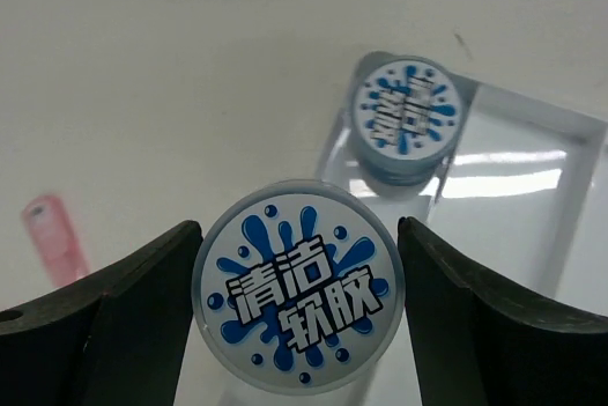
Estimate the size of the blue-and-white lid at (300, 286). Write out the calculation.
Actual size ~ 6.0 cm
Edge pixels: (223, 364), (372, 215)
Apparent size = sqrt((372 - 223)**2 + (364 - 215)**2) = 211 px
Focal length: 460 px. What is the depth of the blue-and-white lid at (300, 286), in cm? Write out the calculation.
Distance from the camera = focal length * actual size / apparent size = 460 * 6.0 / 211 = 13.1 cm
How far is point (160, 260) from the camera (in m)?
0.108
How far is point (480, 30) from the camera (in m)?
0.327
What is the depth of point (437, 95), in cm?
24.6
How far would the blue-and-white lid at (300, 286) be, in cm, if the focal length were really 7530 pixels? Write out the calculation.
Distance from the camera = focal length * actual size / apparent size = 7530 * 6.0 / 211 = 214.1 cm
